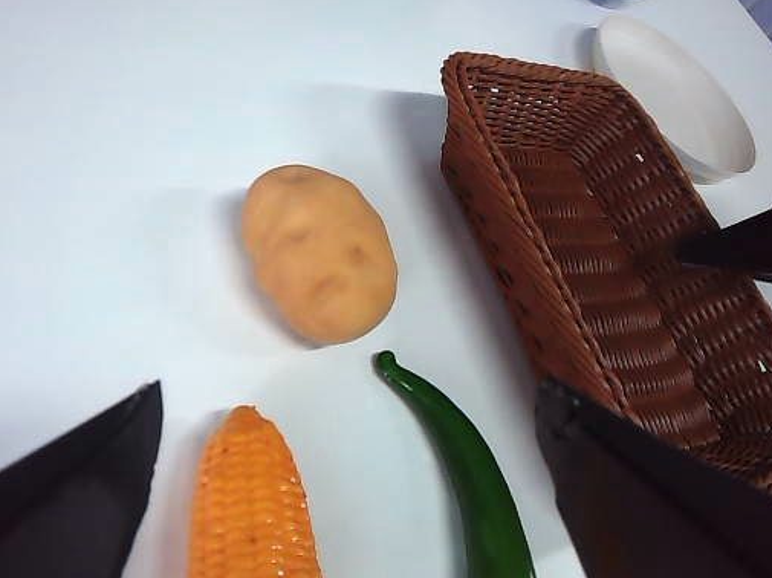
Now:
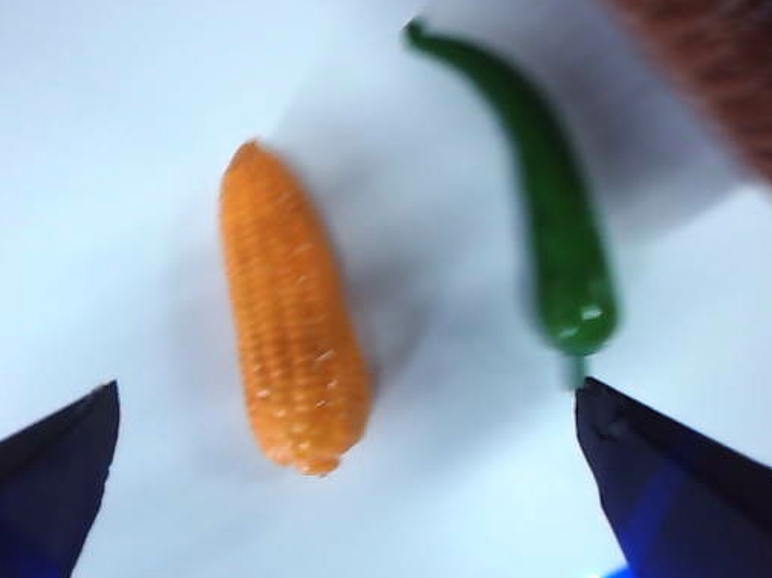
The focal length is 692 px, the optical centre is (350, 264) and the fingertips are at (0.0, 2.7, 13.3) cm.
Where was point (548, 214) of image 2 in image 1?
[495, 561]
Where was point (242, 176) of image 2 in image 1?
[239, 432]
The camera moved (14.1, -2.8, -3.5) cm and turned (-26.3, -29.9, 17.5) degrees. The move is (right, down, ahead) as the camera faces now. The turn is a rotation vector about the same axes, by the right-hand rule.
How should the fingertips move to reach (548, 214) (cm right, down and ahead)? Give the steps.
Match in image 1: (495, 561)
Lens distortion: small
Without the rotation = (495, 561) rotated by (26.3, 29.9, -17.5) degrees = (994, 127)
Parallax in x = 994 - 548 = 446 px
Pixels from centre = 994 - 350 = 644 px
Depth = (focal length · move right - pixels from centre · move ahead) / parallax = (692 · 14.1 - 644 · (-3.5)) / 446 = (9757.2 - (-2254)) / 446 = 12011.2 / 446 = 26.9 cm
Right of the camera = (x - centre x) · depth / focal length = (548 - 350) · 26.9 / 692 = 7.7 cm
Down from the camera = (y - centre y) · depth / focal length = (214 - 264) · 26.9 / 692 = -1.9 cm
From the fingertips = (right, down, depth) - fingertips = (7.7, -1.9, 26.9) - (0.0, 2.7, 13.3) = (7.7, -4.6, 13.6) cm
Is that point where the fingertips would close? no
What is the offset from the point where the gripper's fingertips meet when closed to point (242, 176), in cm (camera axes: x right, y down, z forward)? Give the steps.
Match in image 1: (239, 432)
Lens distortion: small
Without the rotation = (239, 432) rotated by (26.3, 29.9, -17.5) degrees = (622, 74)
Parallax in x = 622 - 242 = 380 px
Pixels from centre = 622 - 350 = 272 px
Depth = (focal length · move right - pixels from centre · move ahead) / parallax = (692 · 14.1 - 272 · (-3.5)) / 380 = (9757.2 - (-952)) / 380 = 10709.2 / 380 = 28.2 cm
Right of the camera = (x - centre x) · depth / focal length = (242 - 350) · 28.2 / 692 = -4.4 cm
Down from the camera = (y - centre y) · depth / focal length = (176 - 264) · 28.2 / 692 = -3.6 cm
From the fingertips = (right, down, depth) - fingertips = (-4.4, -3.6, 28.2) - (0.0, 2.7, 13.3) = (-4.4, -6.3, 14.9) cm
Is that point where the fingertips would close? no
